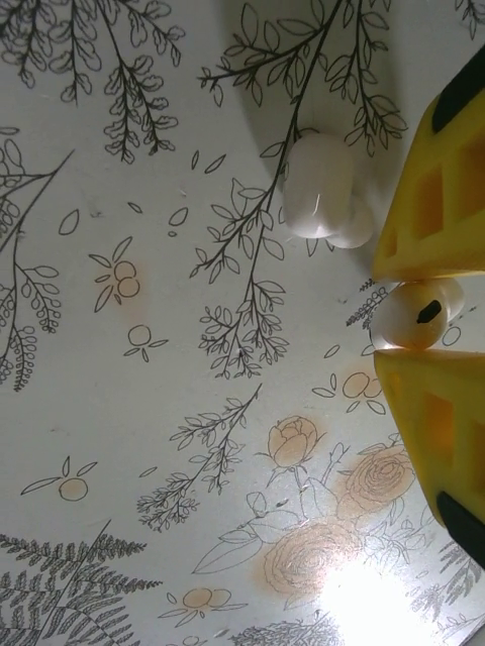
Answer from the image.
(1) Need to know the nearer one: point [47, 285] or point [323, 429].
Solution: point [47, 285]
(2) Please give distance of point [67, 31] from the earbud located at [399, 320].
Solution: around 8.9cm
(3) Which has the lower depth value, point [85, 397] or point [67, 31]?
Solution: point [67, 31]
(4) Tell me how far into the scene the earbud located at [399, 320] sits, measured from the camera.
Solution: around 8.9cm
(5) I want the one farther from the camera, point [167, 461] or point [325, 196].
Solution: point [167, 461]
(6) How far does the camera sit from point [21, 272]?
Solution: around 8.8cm
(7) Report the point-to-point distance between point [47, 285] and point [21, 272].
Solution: around 0.6cm
